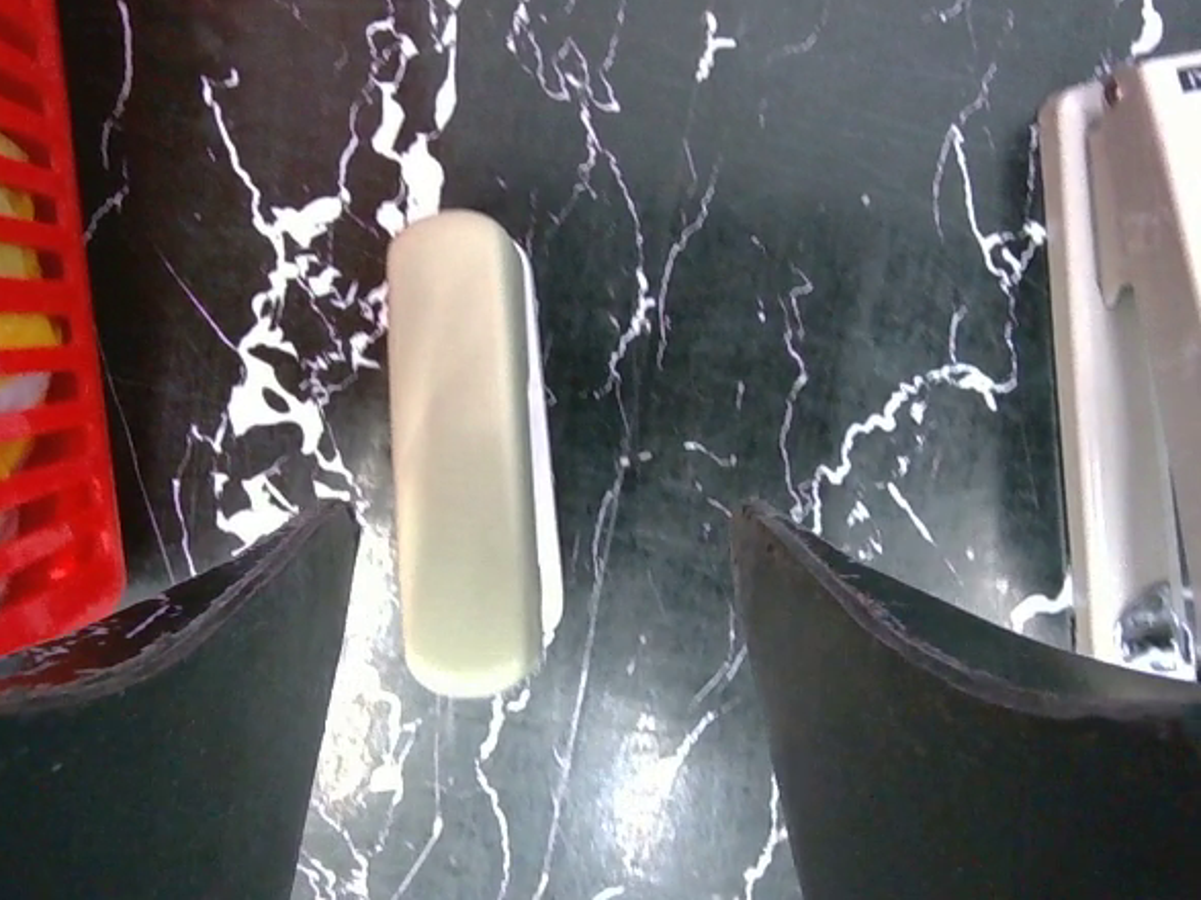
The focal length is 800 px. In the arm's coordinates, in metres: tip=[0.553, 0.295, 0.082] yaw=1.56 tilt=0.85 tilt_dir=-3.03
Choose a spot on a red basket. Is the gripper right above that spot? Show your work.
Red basket: at (7, 553)
Spot straight below the gripper: (581, 483)
Error right in the picture ≈ -0.120 m
Error up in the picture ≈ -0.010 m
Picture right, in the arm's axes = (cos(yaw), sin(yaw)) = (cos(1.56), sin(1.56)) = (0.011, 1.000)
Picture up, in the arm's axes = (-sin(yaw), cos(yaw)) = (-1.000, 0.011)
Move = error right × picture right + error up × picture up = -0.120 × (0.011, 1.000) + (-0.010) × (-1.000, 0.011) = (0.009, -0.120) m
Target = tip + move = (0.553, 0.295) + (0.009, -0.120) = (0.562, 0.175) m
Distance to move = √(0.009² + (-0.120)²) = 0.120 m
Lined up (within 0.02 m)? 0.120 ≥ 0.02, so no
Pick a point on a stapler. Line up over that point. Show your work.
Stapler: at (1122, 133)
Spot straight below the gripper: (581, 483)
Error right in the picture ≈ 0.119 m
Error up in the picture ≈ 0.078 m
Picture right, in the arm's axes = (cos(yaw), sin(yaw)) = (cos(1.56), sin(1.56)) = (0.011, 1.000)
Picture up, in the arm's axes = (-sin(yaw), cos(yaw)) = (-1.000, 0.011)
Move = error right × picture right + error up × picture up = 0.119 × (0.011, 1.000) + 0.078 × (-1.000, 0.011) = (-0.077, 0.120) m
Target = tip + move = (0.553, 0.295) + (-0.077, 0.120) = (0.476, 0.415) m
Distance to move = √((-0.077)² + 0.120²) = 0.143 m
Lined up before moving (within 0.02 m)? 0.143 ≥ 0.02, so no
